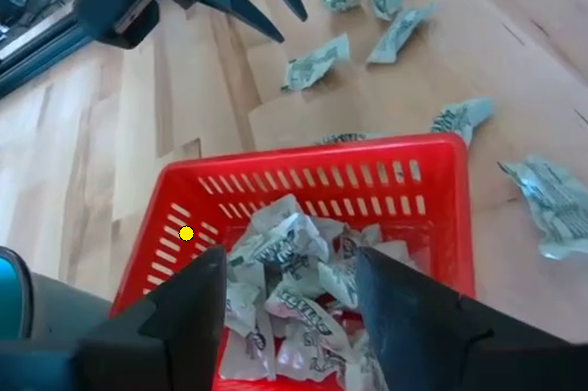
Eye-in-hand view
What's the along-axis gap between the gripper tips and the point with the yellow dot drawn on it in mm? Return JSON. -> {"answer_mm": 99}
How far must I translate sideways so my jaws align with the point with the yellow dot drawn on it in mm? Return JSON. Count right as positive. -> {"right_mm": -51}
